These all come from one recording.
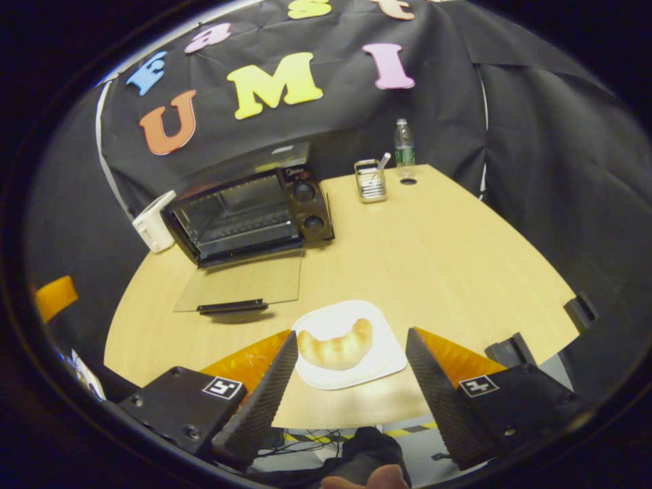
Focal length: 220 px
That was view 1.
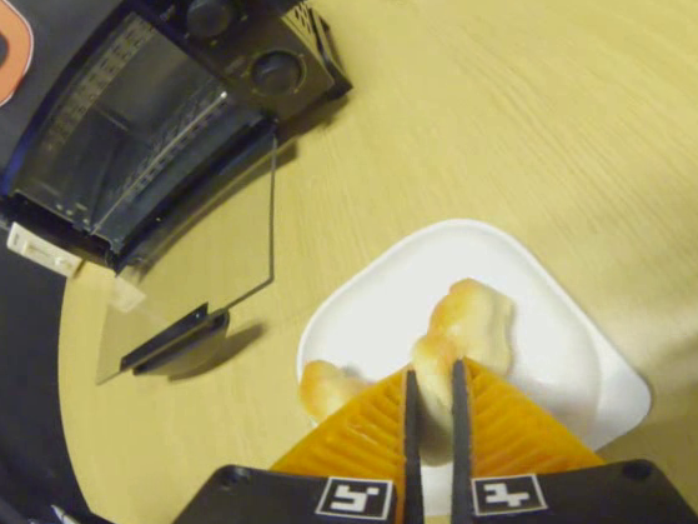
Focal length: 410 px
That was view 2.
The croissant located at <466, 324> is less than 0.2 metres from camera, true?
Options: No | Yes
Yes
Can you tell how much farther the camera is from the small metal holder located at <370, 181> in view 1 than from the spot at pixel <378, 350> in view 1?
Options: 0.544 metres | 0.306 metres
0.306 metres
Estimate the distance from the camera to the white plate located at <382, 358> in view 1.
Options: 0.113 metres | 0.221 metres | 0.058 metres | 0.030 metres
0.221 metres
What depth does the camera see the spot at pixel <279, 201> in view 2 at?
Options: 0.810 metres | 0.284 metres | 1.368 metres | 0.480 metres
0.284 metres
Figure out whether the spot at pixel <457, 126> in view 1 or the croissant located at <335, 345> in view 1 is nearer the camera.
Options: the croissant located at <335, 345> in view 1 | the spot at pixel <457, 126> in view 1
the croissant located at <335, 345> in view 1
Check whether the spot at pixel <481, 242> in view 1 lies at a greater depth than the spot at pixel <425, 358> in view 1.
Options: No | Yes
Yes
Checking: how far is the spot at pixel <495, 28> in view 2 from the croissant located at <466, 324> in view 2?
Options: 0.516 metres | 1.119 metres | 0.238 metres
0.238 metres
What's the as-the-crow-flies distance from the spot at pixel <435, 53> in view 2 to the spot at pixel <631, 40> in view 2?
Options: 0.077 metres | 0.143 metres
0.143 metres
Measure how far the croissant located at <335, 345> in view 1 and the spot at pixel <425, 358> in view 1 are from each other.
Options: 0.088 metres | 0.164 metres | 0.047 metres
0.164 metres
